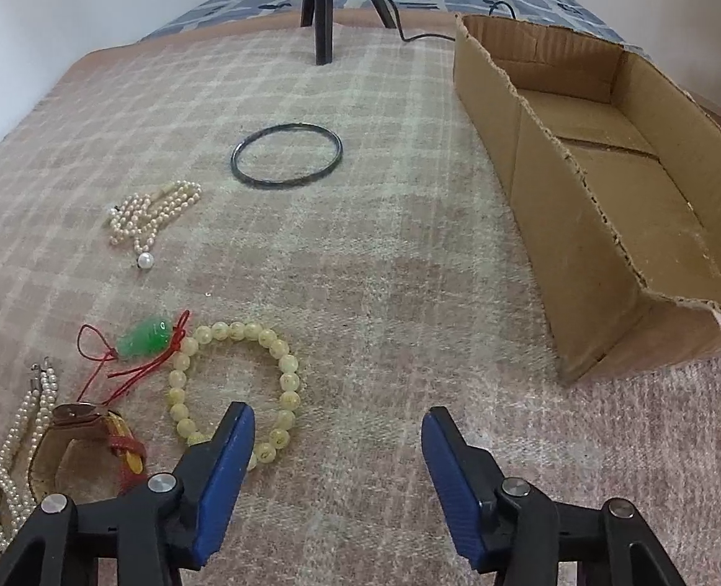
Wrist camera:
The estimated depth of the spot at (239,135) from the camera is 242 mm.
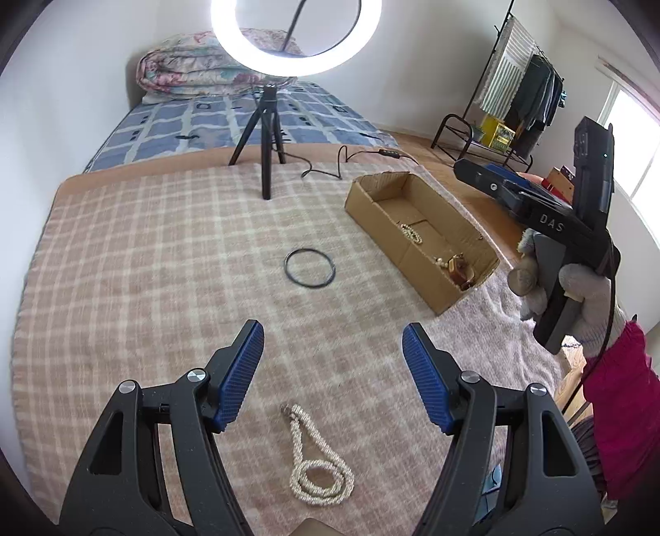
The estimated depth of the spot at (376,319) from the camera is 319 mm.
